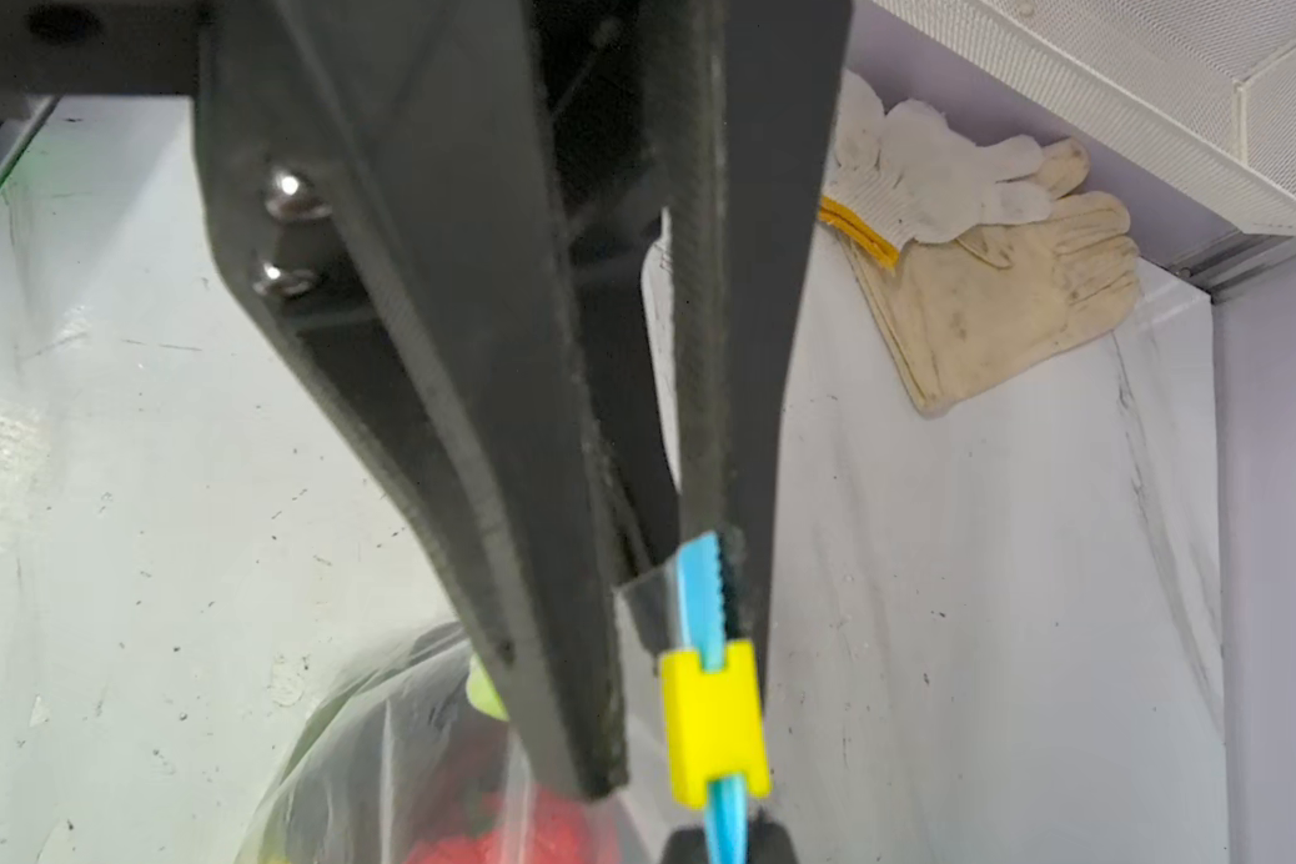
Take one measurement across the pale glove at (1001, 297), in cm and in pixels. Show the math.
Physical size ~ 9.7 cm
Edge pixels: (986, 225), (1017, 373)
Size in pixels = sqrt((1017 - 986)**2 + (373 - 225)**2) = 151 px
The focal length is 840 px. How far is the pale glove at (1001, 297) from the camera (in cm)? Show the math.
Depth = focal length * physical size / size in pixels = 840 * 9.7 / 151 = 54.0 cm
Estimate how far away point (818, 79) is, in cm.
9.0
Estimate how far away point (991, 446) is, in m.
0.524
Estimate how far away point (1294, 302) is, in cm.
63.0
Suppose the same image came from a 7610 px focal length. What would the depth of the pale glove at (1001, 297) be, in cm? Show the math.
Depth = focal length * physical size / size in pixels = 7610 * 9.7 / 151 = 488.9 cm
